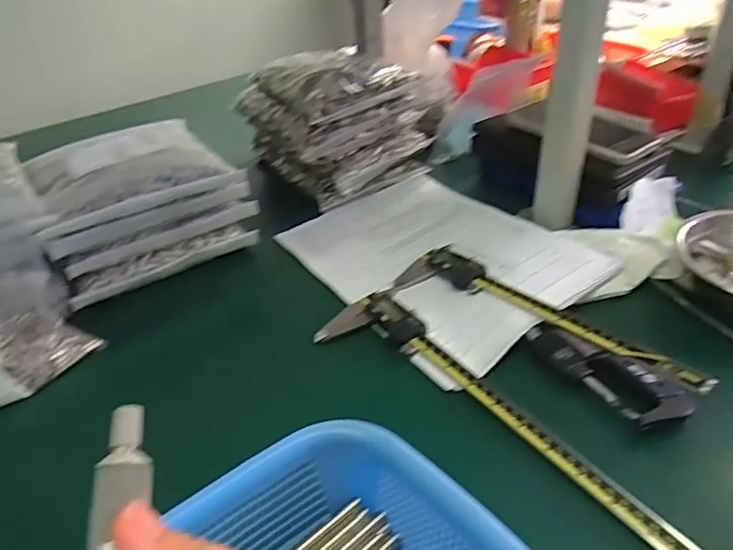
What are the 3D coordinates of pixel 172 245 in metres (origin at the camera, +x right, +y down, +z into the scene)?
(-0.203, -0.031, 0.581)

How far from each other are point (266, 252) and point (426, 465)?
360 mm

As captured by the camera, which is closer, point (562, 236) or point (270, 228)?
point (562, 236)

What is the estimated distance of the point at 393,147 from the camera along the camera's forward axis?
0.67 meters

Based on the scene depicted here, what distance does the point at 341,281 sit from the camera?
1.809ft

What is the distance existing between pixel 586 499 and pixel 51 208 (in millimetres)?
497

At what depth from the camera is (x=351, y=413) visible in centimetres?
44.5

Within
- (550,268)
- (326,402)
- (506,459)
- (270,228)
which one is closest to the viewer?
(506,459)

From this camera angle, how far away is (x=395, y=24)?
0.71 m

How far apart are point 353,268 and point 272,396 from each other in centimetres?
16.0

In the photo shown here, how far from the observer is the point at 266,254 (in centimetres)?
60.8

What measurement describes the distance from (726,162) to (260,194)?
60.2cm

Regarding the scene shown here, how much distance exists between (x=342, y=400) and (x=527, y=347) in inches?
6.22

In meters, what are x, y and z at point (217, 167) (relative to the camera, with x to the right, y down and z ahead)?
(-0.152, -0.109, 0.566)

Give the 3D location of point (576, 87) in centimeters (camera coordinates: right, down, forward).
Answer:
(18.5, -16.5, 49.0)

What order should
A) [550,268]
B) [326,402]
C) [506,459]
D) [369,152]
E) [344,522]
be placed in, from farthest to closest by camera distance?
[369,152]
[550,268]
[326,402]
[506,459]
[344,522]

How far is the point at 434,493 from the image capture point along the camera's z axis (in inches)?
11.76

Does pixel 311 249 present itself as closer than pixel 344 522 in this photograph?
No

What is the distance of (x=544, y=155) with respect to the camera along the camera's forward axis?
55.0cm

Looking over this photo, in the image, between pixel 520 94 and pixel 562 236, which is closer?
pixel 562 236

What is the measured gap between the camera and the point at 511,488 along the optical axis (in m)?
0.38

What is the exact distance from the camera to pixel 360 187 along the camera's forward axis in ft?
2.18

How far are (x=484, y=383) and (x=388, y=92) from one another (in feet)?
1.12
